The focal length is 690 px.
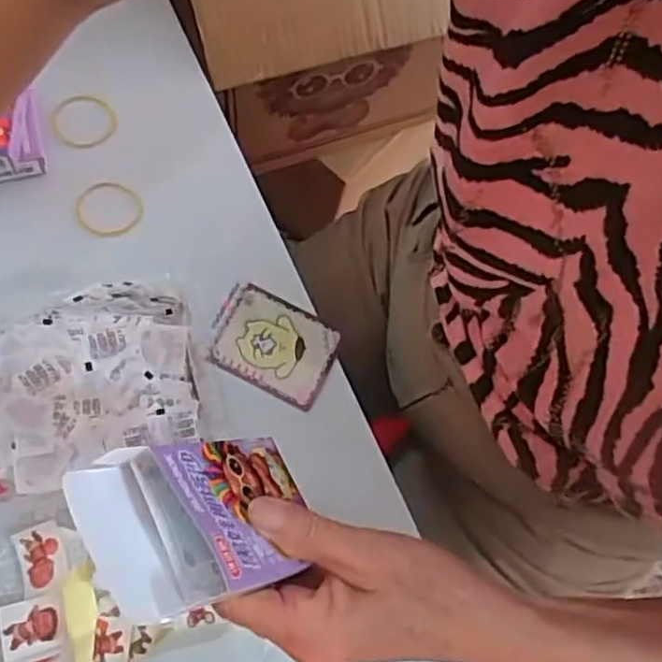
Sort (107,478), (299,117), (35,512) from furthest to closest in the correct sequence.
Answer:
(299,117), (35,512), (107,478)

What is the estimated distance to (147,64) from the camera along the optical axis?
0.511m

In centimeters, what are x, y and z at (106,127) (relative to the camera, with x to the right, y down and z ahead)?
(-16.8, -15.2, 50.5)

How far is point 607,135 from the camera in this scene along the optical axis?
274 mm

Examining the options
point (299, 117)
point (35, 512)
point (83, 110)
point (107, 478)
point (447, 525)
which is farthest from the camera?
point (299, 117)

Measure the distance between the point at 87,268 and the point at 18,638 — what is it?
0.237 meters

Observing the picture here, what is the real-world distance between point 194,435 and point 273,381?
0.211ft

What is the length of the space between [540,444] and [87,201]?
342 millimetres

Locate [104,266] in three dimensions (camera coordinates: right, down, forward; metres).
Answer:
(-0.159, -0.045, 0.476)

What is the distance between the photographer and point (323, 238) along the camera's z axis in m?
0.609

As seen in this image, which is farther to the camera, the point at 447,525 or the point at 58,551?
the point at 447,525

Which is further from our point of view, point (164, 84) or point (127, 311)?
point (164, 84)

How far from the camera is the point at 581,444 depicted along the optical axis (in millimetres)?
353

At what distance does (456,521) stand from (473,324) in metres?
0.193

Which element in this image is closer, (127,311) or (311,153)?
(127,311)

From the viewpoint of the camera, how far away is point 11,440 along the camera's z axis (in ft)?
1.369

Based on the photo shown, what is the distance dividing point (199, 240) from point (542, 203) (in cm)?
25.8

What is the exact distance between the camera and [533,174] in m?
0.310

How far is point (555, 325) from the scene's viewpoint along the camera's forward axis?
0.368 metres

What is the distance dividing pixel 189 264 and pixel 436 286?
0.172 metres

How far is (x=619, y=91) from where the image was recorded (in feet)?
0.868

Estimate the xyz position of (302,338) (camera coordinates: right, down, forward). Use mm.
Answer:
(-20, 5, 477)

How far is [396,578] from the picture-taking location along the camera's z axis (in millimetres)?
293
